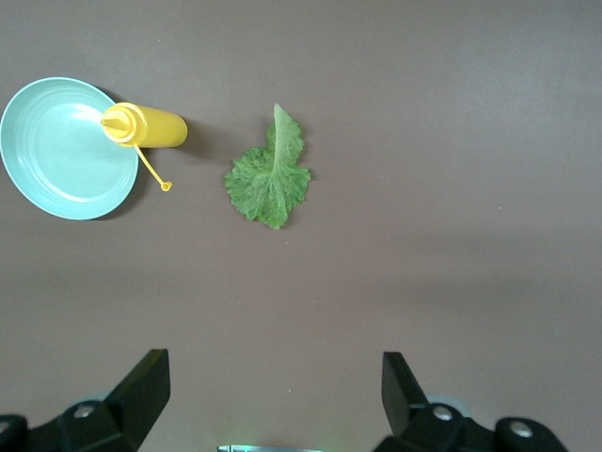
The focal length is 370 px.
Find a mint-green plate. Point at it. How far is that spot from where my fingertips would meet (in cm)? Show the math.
Where the fingertips would meet: pixel (279, 360), depth ≈ 16.4 cm
Mint-green plate: pixel (63, 164), depth ≈ 53.8 cm
Ahead = object depth - fingertip depth = 53.8 - 16.4 = 37.4 cm
Right of the fingertips ≈ -34.7 cm
Down from the fingertips ≈ -15.4 cm
Straight-line distance = √(ahead² + right² + down²) = √(37.4² + (-34.7)² + (-15.4)²) = 53.3 cm
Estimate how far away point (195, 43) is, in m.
0.500
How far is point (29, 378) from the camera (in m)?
0.632
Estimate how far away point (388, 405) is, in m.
0.136
